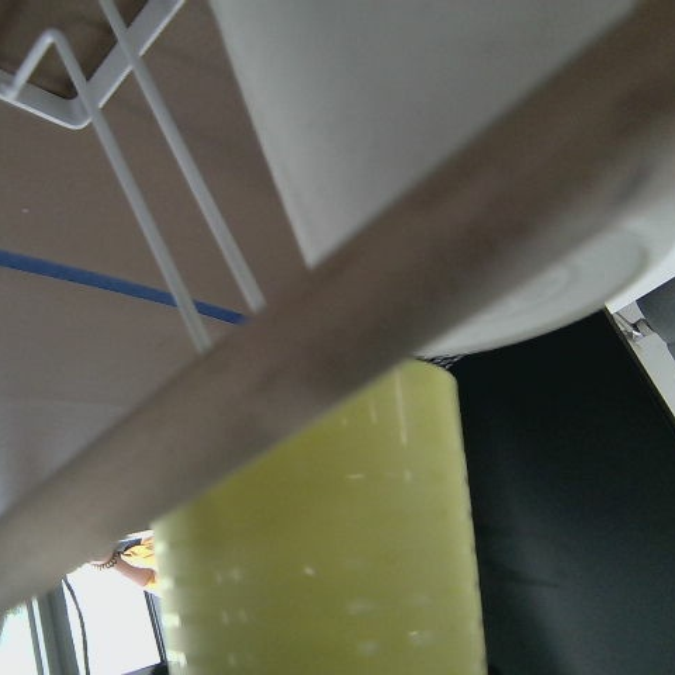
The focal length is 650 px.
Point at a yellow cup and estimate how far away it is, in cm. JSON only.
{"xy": [328, 558], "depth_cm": 10.5}
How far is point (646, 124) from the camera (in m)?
0.059
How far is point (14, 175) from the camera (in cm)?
25.2
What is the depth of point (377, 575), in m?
0.106
